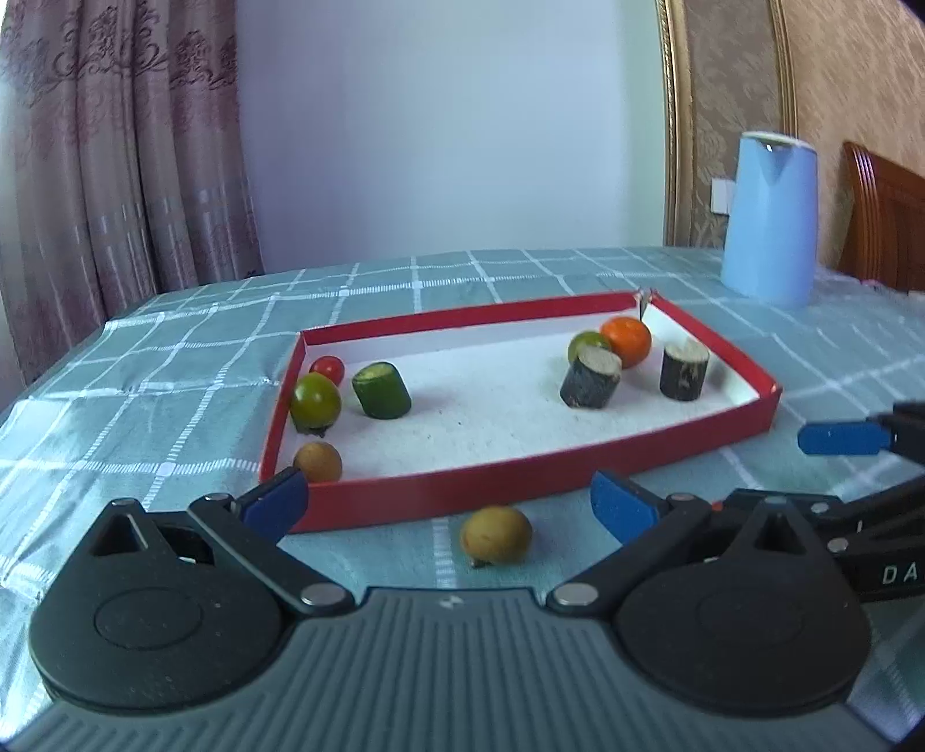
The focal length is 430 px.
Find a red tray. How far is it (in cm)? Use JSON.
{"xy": [489, 432], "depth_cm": 26.7}
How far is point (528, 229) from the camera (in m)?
1.160
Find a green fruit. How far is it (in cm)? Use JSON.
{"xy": [313, 408], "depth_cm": 26.2}
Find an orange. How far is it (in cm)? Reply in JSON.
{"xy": [628, 335], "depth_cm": 31.5}
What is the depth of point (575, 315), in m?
0.384
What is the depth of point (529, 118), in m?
1.016
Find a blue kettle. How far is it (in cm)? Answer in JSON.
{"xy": [772, 236], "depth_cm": 43.9}
